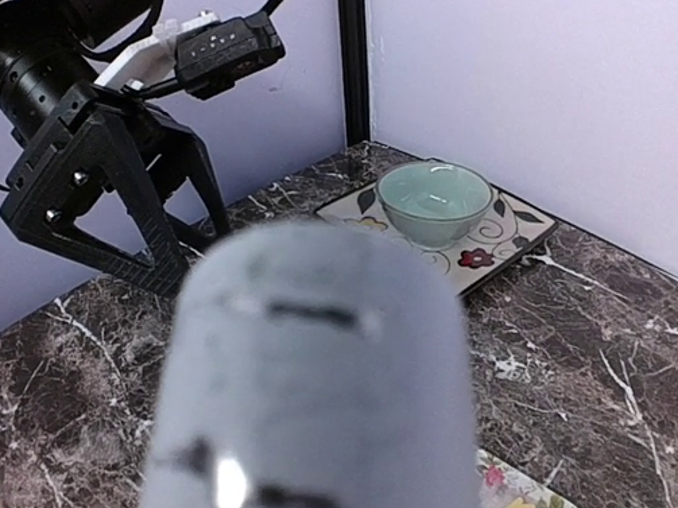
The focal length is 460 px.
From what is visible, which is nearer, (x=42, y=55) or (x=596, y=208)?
(x=42, y=55)

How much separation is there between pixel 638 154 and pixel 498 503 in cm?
40.7

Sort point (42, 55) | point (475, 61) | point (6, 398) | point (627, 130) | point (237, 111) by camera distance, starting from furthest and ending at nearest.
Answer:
point (237, 111) > point (475, 61) > point (627, 130) > point (6, 398) > point (42, 55)

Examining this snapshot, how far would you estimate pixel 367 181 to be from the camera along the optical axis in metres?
0.620

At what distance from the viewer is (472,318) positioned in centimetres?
41.3

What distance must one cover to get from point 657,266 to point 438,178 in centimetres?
30.1

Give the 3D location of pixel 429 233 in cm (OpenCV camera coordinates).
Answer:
(8.7, -2.0, 43.8)

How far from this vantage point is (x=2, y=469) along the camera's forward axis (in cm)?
28.7

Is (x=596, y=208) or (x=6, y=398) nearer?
(x=6, y=398)

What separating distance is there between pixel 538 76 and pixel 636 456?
1.401 feet

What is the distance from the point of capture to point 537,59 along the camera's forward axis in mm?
489

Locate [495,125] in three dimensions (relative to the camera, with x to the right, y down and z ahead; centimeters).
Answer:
(20.9, -17.1, 58.0)

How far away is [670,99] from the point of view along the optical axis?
38.8 cm

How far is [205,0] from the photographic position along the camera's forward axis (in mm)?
496

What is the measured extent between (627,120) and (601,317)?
225mm

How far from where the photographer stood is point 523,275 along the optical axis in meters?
0.454

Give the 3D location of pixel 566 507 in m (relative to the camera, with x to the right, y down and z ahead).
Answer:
(0.153, 0.165, 0.249)

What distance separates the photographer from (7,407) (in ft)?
1.111

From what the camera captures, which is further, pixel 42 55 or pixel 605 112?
pixel 605 112

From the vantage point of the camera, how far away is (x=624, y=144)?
17.87 inches

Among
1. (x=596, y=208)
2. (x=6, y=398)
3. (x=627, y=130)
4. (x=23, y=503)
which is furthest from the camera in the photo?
(x=596, y=208)

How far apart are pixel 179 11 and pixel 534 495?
596 millimetres

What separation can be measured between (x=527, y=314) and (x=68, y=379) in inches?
17.23
